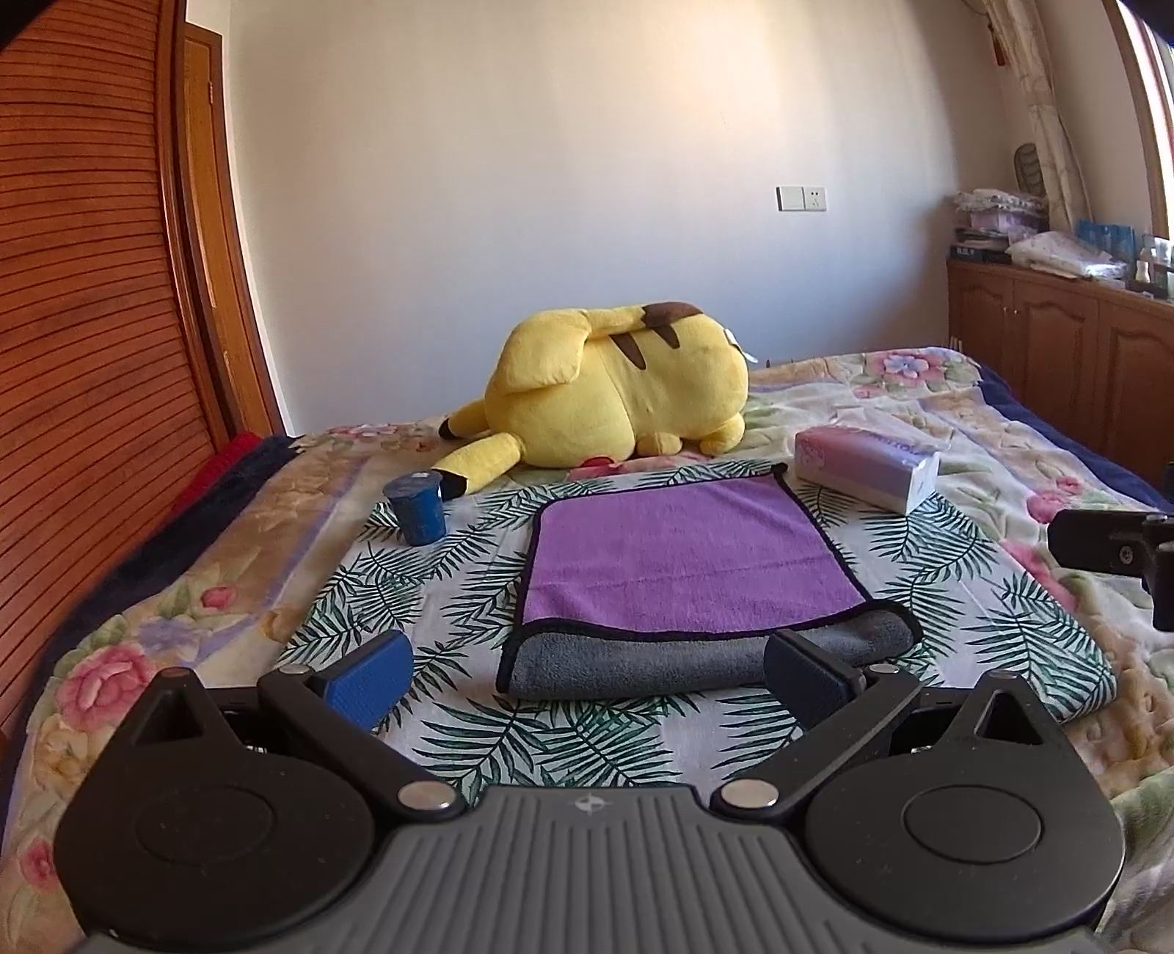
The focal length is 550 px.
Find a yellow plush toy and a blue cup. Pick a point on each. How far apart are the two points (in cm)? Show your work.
Yellow plush toy: pixel (623, 396), depth ≈ 73.1 cm
Blue cup: pixel (419, 506), depth ≈ 54.8 cm
Offset across the image ≈ 26.7 cm
Depth offset = 73.1 - 54.8 = 18.3 cm
Total distance = √(offset across the image² + depth offset²) = √(26.7² + 18.3²) = 32.4 cm
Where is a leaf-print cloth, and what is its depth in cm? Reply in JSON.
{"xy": [453, 587], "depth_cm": 48.8}
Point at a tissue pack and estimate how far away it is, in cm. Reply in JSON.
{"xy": [867, 466], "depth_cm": 51.1}
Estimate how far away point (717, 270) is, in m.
1.570
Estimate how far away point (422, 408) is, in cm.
178.0
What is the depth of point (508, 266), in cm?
157.2
